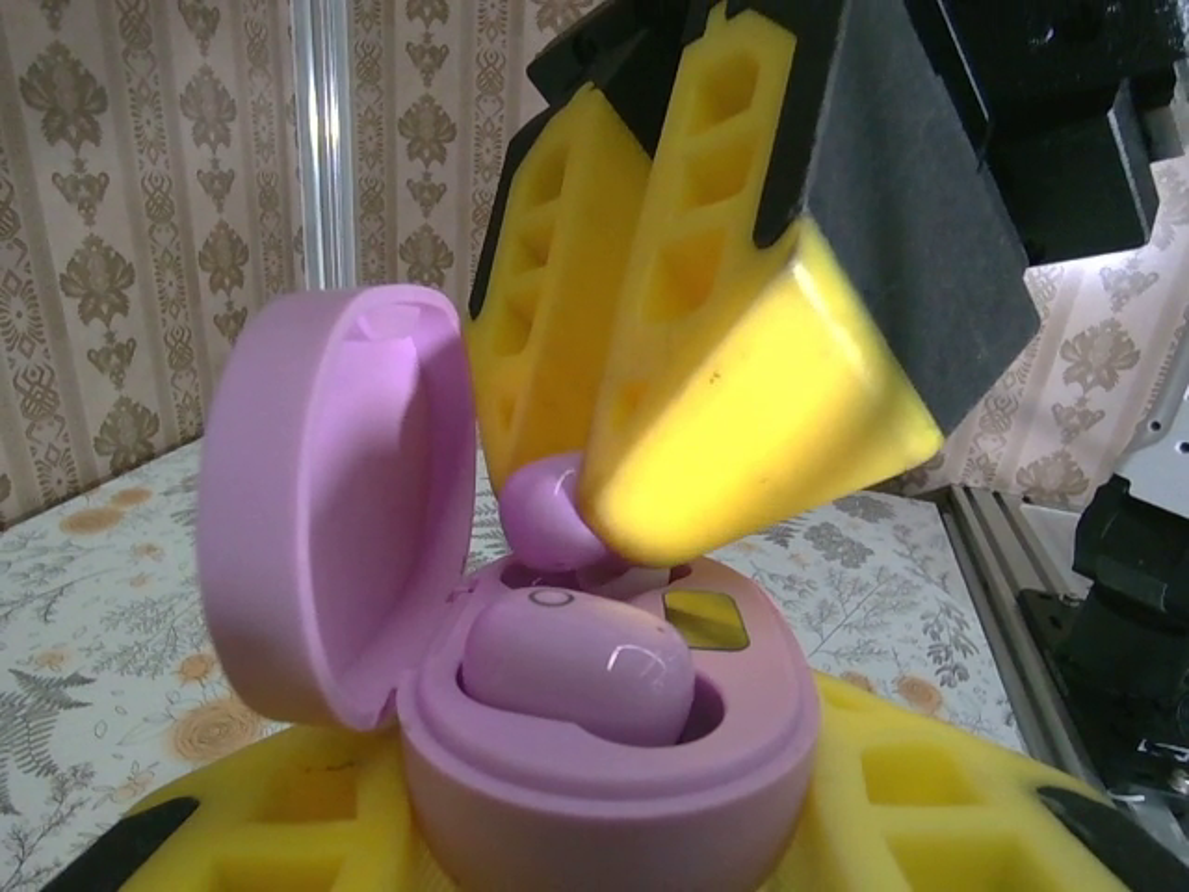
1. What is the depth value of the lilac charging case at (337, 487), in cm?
7cm
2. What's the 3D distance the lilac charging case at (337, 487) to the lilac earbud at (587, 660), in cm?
3cm
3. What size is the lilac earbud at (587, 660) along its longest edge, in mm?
20mm
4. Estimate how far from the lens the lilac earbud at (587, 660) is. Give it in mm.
60mm
